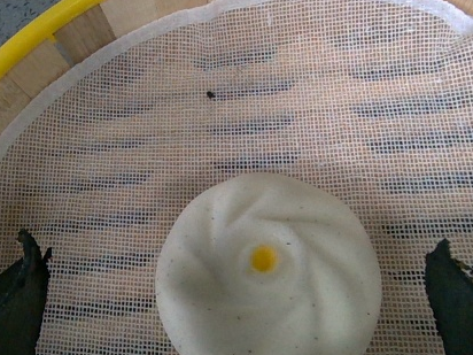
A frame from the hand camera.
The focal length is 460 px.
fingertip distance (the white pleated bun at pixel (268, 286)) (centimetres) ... 1.0
